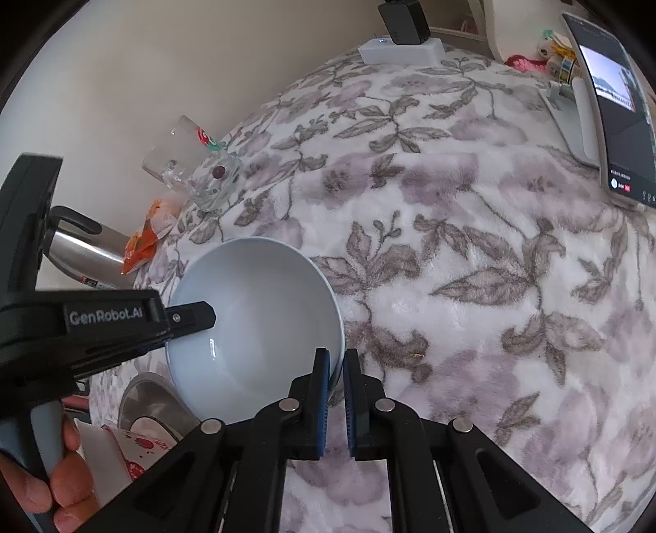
Estimate depth: the floral fleece cloth seen at x=471, y=287.
Answer:
0.130 metres.
Estimate depth: the spot at pixel x=222, y=427.
Answer:
0.064 metres.
Estimate depth: the spot at pixel x=191, y=222.
Answer:
0.305 metres.
Estimate depth: the pale blue-white round ceramic bowl seen at x=262, y=327.
Answer:
0.164 metres.
Estimate depth: the spot at pixel x=286, y=105.
Answer:
0.304 metres.
Estimate depth: the spot at pixel x=250, y=117.
Answer:
0.350 metres.
Tell me the distance from the viewpoint to the spot at pixel x=453, y=269.
Answer:
0.138 metres.
